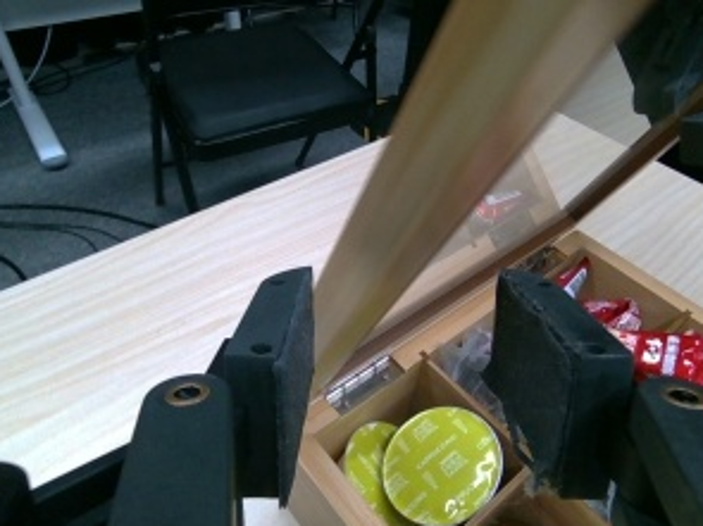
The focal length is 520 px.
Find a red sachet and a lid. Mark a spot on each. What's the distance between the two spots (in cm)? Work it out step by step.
Red sachet: pixel (675, 355), depth ~ 24.2 cm
Lid: pixel (444, 453), depth ~ 22.4 cm
Gap across the image ~ 11.8 cm
Depth gap = 24.2 - 22.4 = 1.8 cm
Straight-line distance = sqrt(gap across the image**2 + depth gap**2) = sqrt(11.8**2 + 1.8**2) = 11.9 cm
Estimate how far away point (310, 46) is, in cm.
114.9
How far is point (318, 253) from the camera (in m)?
0.404
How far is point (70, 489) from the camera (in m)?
0.064
